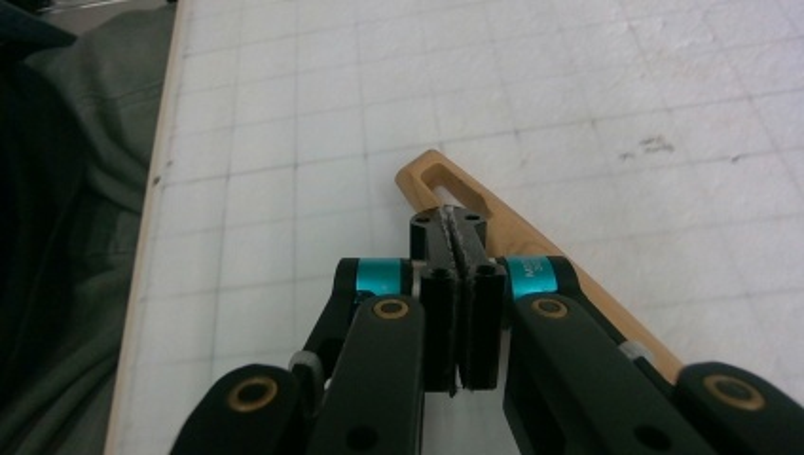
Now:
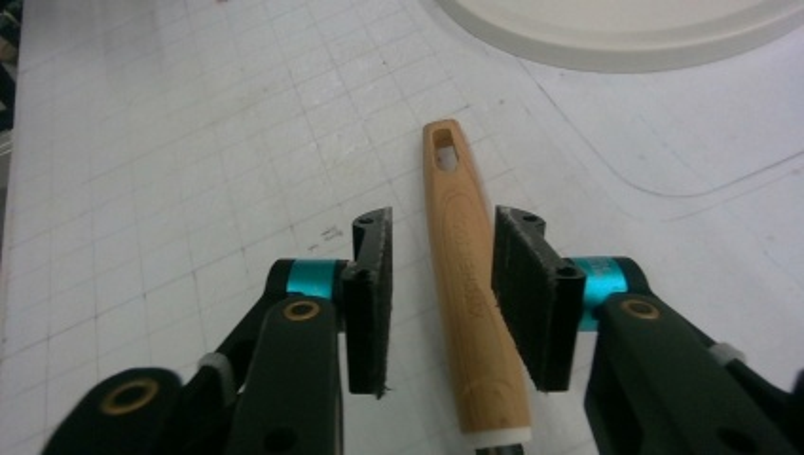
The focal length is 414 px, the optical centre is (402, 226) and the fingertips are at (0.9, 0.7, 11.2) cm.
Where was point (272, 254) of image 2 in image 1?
[561, 150]
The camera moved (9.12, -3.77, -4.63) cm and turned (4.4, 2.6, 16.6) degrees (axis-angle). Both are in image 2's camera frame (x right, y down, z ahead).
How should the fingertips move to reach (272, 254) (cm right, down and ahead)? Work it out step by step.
Same point in image 1: (561, 150)
Lens distortion: small
Without the rotation = (561, 150) rotated by (-4.4, -2.6, -16.6) degrees = (515, 145)
Shift in x = 515 − 272 = 243 px
Pixels from centre = 515 − 402 = 113 px
Depth = (focal length × move right − pixels from centre × move ahead) ÷ shift = (414 × 9.12 − 113 × (-4.63)) ÷ 243 = (3775.68 − (-523.19)) ÷ 243 = 4298.87 ÷ 243 = 17.7 cm
Right of the camera = (x − centre x) × depth ÷ focal length = (272 − 402) × 17.7 ÷ 414 = -5.6 cm
Down from the camera = (y − centre y) × depth ÷ focal length = (254 − 226) × 17.7 ÷ 414 = 1.2 cm
From the fingertips = (right, down, depth) − fingertips = (-5.6, 1.2, 17.7) − (0.9, 0.7, 11.2) = (-6.5, 0.5, 6.5) cm
If I closed now, would that point be between the fingertips? no
